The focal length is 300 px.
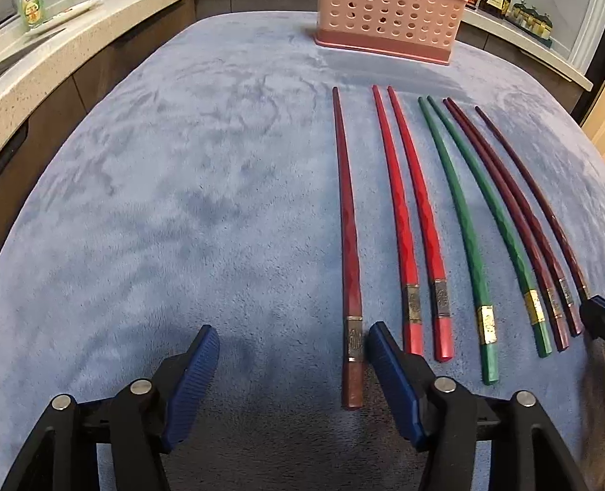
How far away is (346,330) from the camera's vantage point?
0.406ft

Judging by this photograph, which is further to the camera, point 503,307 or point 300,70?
point 300,70

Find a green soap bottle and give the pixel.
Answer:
[30,1]

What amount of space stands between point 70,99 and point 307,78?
28.9 centimetres

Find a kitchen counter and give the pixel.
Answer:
(50, 64)

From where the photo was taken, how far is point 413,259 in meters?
0.143

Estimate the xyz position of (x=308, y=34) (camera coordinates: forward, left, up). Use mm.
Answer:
(327, -10, 288)

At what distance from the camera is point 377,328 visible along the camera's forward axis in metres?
0.111

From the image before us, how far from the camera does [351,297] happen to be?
132 mm

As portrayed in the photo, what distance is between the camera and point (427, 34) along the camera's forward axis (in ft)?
0.908

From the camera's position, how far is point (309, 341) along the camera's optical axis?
12.1cm

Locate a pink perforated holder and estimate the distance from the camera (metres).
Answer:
(381, 5), 0.249 metres

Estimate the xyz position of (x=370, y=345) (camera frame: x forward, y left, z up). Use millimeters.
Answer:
(115, -28, -41)

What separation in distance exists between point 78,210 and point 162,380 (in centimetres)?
14.3

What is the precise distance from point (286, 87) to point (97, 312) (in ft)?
0.735

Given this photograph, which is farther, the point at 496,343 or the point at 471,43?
the point at 471,43

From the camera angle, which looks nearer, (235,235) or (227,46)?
(235,235)

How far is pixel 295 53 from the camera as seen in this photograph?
28.1 cm

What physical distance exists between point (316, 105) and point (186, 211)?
0.444ft

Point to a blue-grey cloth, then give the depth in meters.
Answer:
(194,206), 0.155 meters

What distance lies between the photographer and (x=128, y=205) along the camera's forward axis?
154 mm
